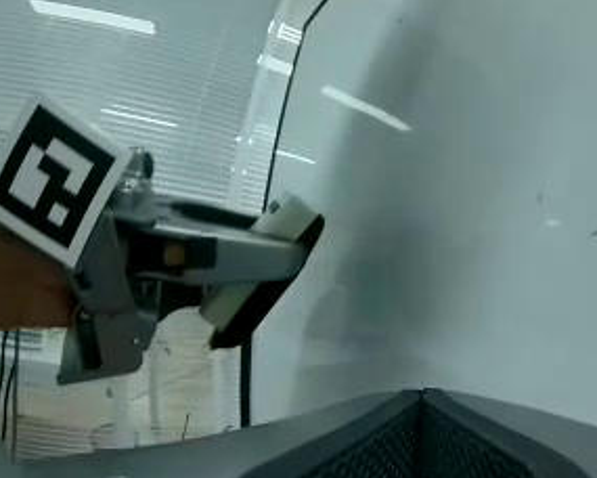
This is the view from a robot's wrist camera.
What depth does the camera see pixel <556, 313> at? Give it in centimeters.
11

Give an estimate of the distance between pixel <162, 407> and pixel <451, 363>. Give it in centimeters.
115

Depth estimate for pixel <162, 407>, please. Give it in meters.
1.05

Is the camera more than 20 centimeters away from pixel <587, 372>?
no

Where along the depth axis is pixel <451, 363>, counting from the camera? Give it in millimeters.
166

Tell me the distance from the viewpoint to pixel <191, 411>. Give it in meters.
1.07

